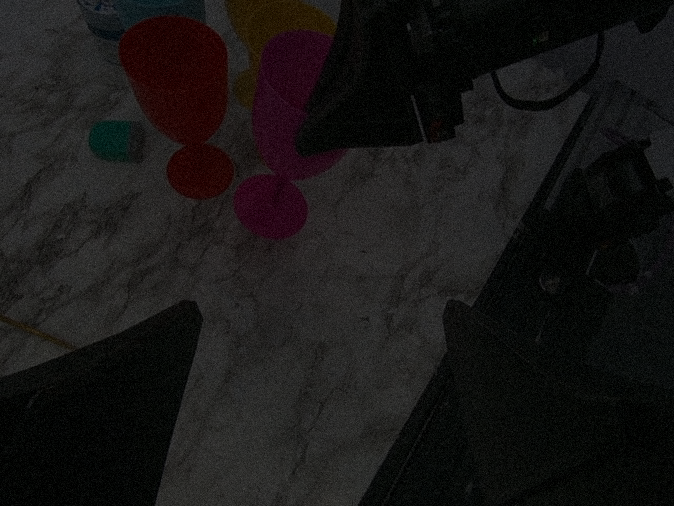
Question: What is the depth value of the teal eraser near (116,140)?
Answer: I'd say 452 mm.

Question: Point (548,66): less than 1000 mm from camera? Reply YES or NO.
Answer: YES

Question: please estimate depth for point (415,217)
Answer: Its depth is about 508 mm.

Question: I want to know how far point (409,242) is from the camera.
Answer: 494 mm or so.

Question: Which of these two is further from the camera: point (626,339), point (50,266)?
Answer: Point (626,339) is more distant.

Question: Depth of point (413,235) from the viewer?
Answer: It's 499 mm away.

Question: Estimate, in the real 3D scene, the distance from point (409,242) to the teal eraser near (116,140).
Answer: The distance is about 351 mm.

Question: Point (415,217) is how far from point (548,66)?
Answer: The distance is about 425 mm.

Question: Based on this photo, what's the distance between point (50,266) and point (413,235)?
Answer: The distance is about 393 mm.

